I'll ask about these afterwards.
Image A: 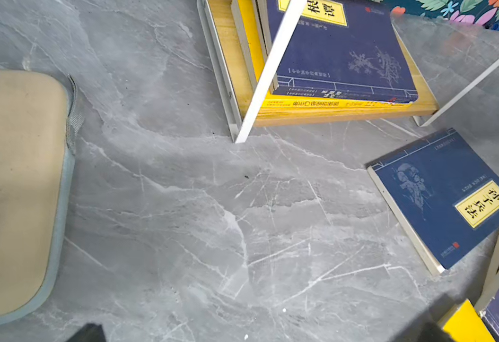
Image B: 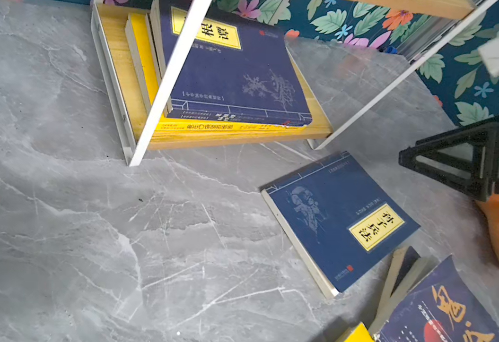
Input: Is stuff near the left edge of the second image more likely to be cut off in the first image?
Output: No
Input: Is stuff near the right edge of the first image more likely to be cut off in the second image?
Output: No
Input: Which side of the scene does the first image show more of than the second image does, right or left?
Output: Left
